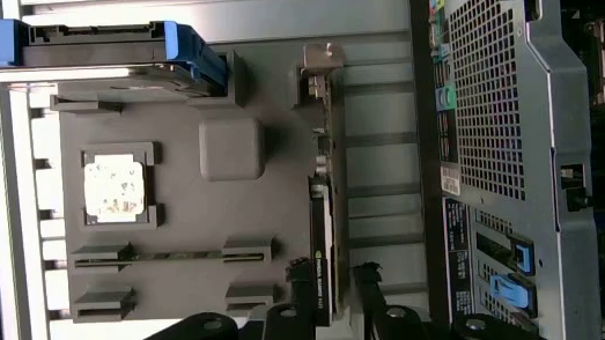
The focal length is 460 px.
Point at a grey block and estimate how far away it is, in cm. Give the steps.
Pixel: (230, 143)
Edges: (200, 150), (263, 148)
Span in pixels = √((263 − 200)² + (150 − 148)²) = 63 px
Actual span ≈ 2.9 cm
Distance from the camera = focal length × actual span / span in pixels = 460 × 2.9 / 63 = 21.2 cm
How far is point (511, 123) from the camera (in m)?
0.23
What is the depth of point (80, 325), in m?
0.36
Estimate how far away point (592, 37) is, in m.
0.34
